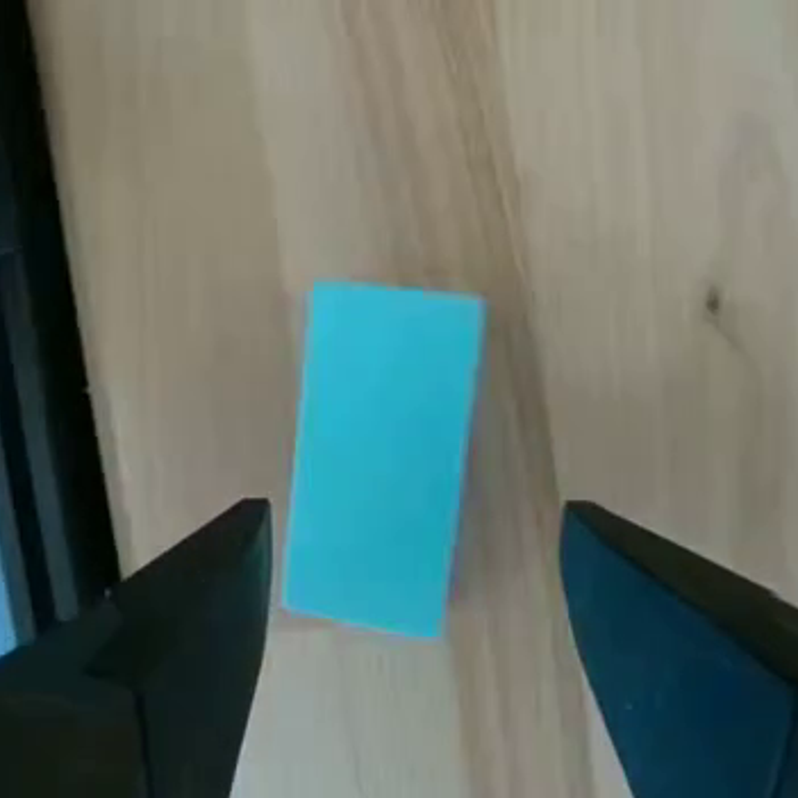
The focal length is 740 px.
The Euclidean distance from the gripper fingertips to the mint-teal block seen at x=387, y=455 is 2 cm.
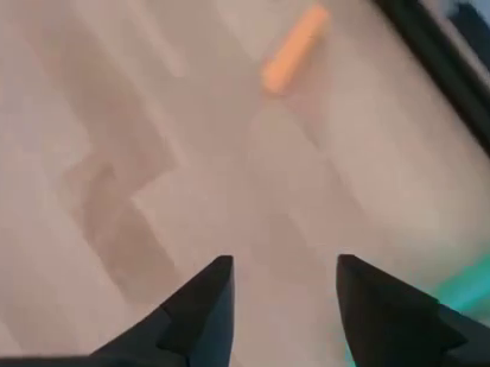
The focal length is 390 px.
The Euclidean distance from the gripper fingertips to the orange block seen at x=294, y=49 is 21 cm.
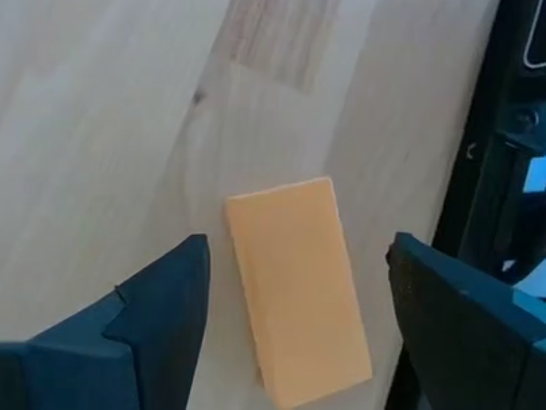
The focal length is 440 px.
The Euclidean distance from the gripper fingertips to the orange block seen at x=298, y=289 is 2 cm.
